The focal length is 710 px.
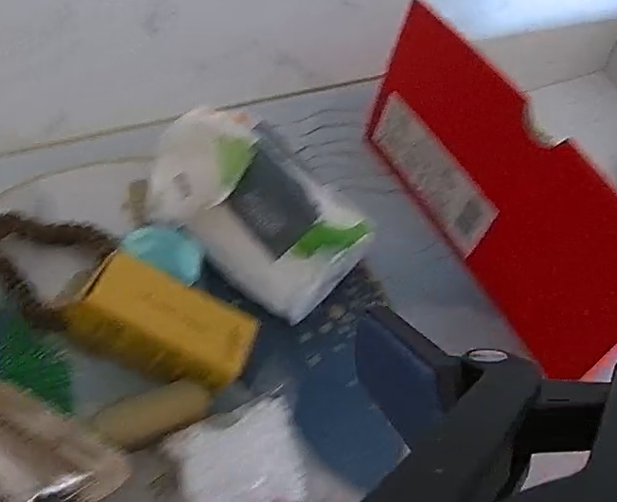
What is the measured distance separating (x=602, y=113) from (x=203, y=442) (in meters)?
0.42

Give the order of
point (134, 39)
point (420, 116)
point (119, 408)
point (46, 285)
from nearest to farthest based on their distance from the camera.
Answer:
point (119, 408)
point (46, 285)
point (420, 116)
point (134, 39)

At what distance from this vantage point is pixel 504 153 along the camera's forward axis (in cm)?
34.8

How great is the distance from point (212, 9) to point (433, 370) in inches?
17.62

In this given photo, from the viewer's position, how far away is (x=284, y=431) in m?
0.28

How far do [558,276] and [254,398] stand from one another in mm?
159

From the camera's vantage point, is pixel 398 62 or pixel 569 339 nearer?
pixel 569 339

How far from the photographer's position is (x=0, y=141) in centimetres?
37.2

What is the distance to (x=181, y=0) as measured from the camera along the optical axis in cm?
49.7

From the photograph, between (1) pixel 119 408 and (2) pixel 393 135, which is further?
(2) pixel 393 135

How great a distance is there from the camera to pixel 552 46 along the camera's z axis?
0.50 meters

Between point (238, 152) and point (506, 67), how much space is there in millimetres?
243

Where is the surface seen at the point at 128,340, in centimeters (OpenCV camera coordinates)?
(-7.3, 3.8, 28.5)

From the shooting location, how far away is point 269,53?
0.48 m

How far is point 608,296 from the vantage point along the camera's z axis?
1.036ft

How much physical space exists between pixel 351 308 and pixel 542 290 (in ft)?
0.33

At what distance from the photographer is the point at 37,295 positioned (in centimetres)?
31.6

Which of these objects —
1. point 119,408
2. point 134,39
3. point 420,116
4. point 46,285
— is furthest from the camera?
point 134,39

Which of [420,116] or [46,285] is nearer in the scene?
[46,285]

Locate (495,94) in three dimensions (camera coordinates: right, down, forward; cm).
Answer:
(9.6, -7.5, 34.1)

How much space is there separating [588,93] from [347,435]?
379 mm

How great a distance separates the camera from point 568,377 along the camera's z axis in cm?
35.2

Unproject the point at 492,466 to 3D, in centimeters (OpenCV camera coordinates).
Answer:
(2.2, 2.5, 7.9)
